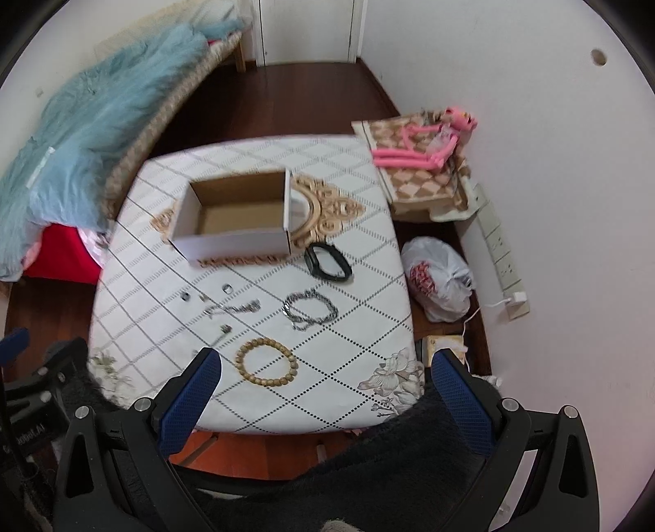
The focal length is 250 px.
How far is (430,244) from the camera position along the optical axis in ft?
2.604

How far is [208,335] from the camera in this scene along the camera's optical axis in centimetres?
33.2

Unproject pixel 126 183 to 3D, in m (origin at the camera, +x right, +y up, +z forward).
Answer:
(-0.586, 0.279, 0.530)

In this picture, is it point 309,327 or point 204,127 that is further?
point 204,127

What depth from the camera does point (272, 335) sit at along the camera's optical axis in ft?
1.107

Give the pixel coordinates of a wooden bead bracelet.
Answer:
(266,362)

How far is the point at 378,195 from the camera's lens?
444mm

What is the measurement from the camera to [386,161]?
0.781 meters

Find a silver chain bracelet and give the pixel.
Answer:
(311, 310)

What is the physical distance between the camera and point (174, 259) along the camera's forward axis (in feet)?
1.239

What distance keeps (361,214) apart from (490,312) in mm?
575

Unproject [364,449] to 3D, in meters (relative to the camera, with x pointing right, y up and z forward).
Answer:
(0.046, -0.206, 0.249)

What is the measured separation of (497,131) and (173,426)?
86.8 centimetres

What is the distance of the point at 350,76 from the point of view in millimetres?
1577

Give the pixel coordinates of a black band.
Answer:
(328,261)

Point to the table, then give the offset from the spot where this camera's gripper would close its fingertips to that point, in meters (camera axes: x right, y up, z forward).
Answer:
[360,319], offset (0.049, -0.022, 0.222)

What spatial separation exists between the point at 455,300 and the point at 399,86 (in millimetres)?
1256

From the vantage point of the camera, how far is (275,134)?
3.891 ft

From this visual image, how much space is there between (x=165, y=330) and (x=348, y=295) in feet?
0.951

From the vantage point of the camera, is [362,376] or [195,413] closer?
[195,413]

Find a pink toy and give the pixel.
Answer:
[425,163]

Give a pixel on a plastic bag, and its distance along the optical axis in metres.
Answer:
(440, 278), 0.670 metres

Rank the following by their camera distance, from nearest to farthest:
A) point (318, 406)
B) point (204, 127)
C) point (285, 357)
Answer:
point (318, 406)
point (285, 357)
point (204, 127)
